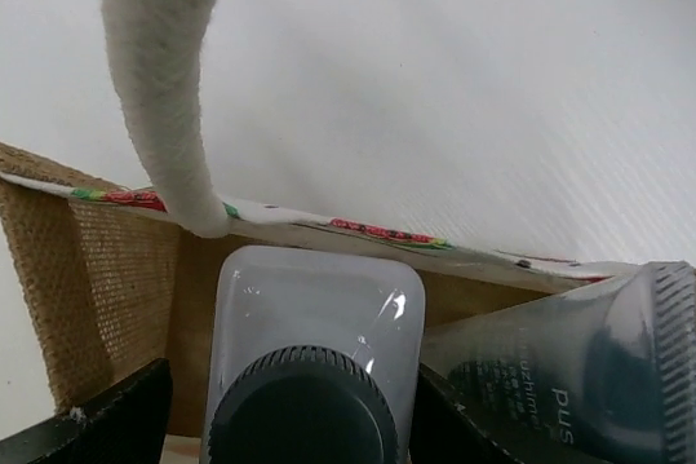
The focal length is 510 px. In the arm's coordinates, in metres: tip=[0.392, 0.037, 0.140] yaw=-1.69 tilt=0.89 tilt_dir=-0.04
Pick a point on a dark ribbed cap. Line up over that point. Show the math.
Dark ribbed cap: pixel (305, 446)
Spot straight below the gripper: (284, 367)
Error right in the image ≈ 0.010 m
Error up in the image ≈ -0.007 m
Image right, in the arm's axes = (cos(yaw), sin(yaw)) = (cos(-1.69), sin(-1.69)) = (-0.119, -0.993)
Image up, in the arm's axes = (-sin(yaw), cos(yaw)) = (0.993, -0.119)
Move = error right · image right + error up · image up = 0.010 · (-0.119, -0.993) + (-0.007) · (0.993, -0.119) = (-0.008, -0.009) m
New position = tip + move = (0.392, 0.037) + (-0.008, -0.009) = (0.384, 0.028) m
Length of the move = √((-0.008)² + (-0.009)²) = 0.012 m
Lined up before moving (within 0.02 m)? 0.012 < 0.02, so yes
